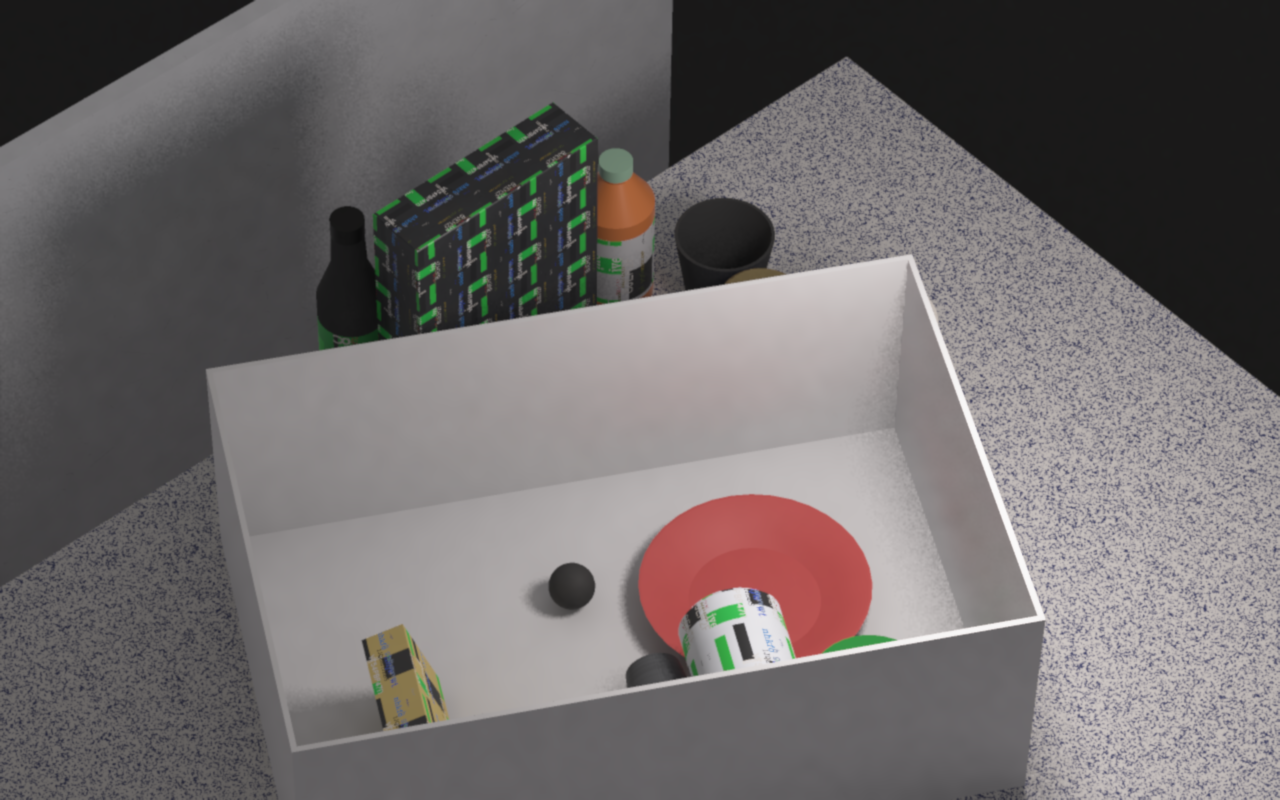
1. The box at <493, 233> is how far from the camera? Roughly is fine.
3.9m.
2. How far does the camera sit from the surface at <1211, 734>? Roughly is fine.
3.8m.
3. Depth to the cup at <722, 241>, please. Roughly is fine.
4.1m.
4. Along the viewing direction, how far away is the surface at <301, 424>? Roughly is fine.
3.9m.
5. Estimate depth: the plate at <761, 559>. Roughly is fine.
3.9m.
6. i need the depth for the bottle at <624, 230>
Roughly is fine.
4.0m.
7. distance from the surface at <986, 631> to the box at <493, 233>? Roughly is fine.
0.6m.
